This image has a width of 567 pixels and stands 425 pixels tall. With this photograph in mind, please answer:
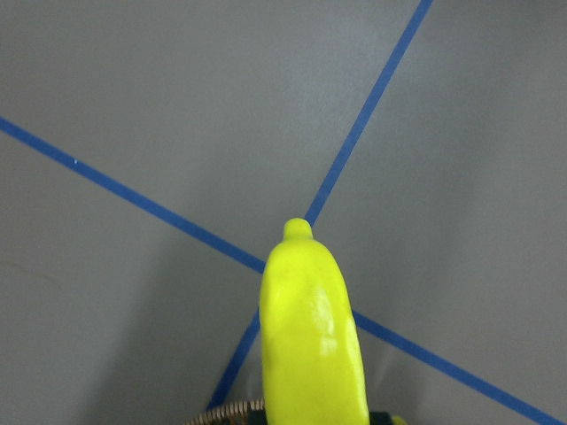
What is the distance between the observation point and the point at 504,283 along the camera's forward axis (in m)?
0.352

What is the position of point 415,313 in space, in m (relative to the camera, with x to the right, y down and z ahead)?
(0.112, 0.087, 0.346)

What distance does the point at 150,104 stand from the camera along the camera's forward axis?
0.367 meters

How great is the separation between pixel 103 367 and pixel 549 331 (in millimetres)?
374

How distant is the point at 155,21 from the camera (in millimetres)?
380

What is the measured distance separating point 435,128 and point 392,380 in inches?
8.78

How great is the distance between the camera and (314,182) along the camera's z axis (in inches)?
14.20

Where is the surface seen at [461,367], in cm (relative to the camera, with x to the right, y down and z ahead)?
(14.8, 13.0, 34.0)

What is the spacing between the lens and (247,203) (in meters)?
0.356

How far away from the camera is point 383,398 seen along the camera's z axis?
13.15 inches

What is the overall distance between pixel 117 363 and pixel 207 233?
12.7 centimetres

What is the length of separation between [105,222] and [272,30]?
0.757 feet

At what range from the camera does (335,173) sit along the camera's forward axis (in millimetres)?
362

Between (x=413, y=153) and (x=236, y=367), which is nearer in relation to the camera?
(x=236, y=367)

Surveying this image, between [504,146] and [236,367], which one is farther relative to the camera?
[504,146]

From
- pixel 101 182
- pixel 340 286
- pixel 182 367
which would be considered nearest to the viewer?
pixel 340 286

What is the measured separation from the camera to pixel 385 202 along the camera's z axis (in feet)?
1.181

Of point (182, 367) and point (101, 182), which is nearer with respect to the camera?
point (182, 367)

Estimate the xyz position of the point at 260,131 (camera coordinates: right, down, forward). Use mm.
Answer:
(-21, -71, 367)

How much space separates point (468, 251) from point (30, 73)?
42.0 centimetres

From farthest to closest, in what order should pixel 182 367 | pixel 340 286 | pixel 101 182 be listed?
pixel 101 182 → pixel 182 367 → pixel 340 286

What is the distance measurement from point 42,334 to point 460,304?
0.349 meters

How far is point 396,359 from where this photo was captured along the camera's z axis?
0.339 metres
